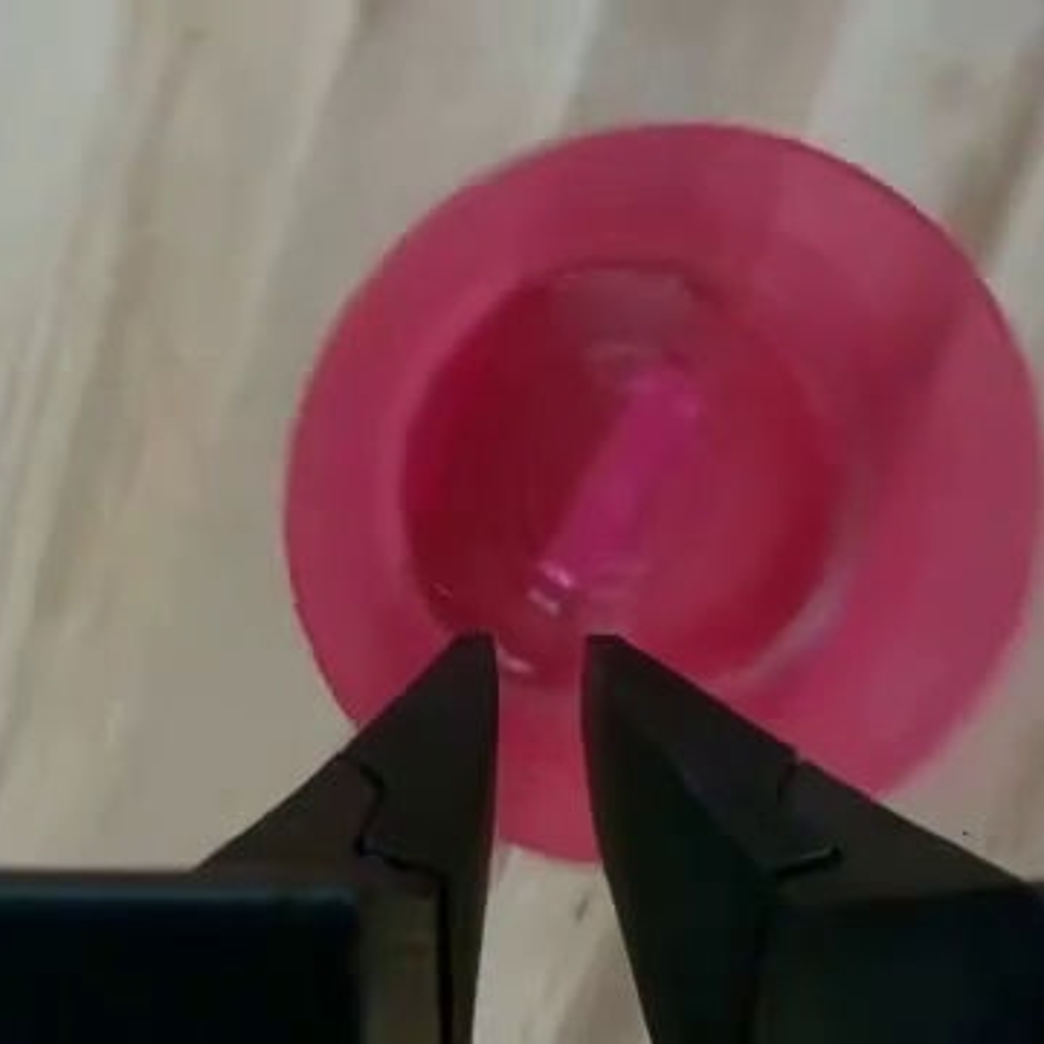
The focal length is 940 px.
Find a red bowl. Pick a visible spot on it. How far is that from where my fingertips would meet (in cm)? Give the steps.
Where the fingertips would meet: pixel (547, 695), depth ≈ 11.0 cm
Red bowl: pixel (668, 419), depth ≈ 18.6 cm
Ahead = object depth - fingertip depth = 18.6 - 11.0 = 7.6 cm
Right of the fingertips ≈ 3.1 cm
Down from the fingertips ≈ -4.1 cm
Distance = √(ahead² + right² + down²) = √(7.6² + 3.1² + (-4.1)²) = 9.2 cm
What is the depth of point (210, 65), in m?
0.179
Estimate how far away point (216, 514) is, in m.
0.192
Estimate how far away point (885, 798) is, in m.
0.199
